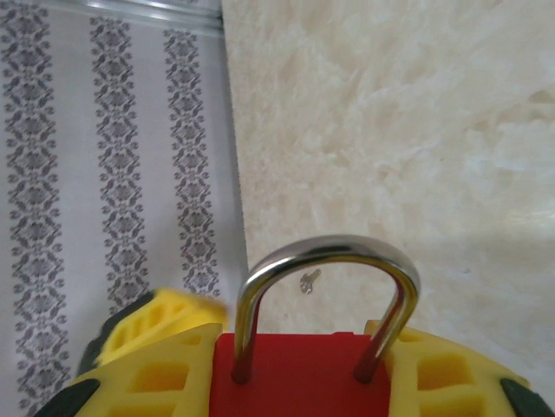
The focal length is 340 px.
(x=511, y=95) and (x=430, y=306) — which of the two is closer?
(x=511, y=95)

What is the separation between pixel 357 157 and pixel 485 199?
137 mm

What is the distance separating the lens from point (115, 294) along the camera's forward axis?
606 mm

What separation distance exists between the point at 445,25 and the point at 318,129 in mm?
176

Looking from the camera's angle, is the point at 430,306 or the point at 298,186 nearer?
the point at 430,306

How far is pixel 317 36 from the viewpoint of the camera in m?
0.389

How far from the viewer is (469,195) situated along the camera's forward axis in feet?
0.788

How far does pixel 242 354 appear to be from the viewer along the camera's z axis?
6.7 cm

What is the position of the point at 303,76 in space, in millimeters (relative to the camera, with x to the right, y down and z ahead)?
(31, -169, 423)

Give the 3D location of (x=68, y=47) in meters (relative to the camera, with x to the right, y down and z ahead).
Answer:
(-0.380, -0.300, 0.615)

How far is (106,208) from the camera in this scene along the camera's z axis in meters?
0.614

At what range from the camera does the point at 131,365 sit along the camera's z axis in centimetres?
6.7

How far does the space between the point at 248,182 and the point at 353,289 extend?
30.8cm

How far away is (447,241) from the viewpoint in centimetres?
25.8

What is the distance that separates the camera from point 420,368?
0.067 metres

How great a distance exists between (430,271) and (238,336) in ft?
0.811

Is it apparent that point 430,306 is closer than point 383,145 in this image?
Yes

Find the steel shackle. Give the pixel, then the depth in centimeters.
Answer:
(325, 259), 5.5 centimeters
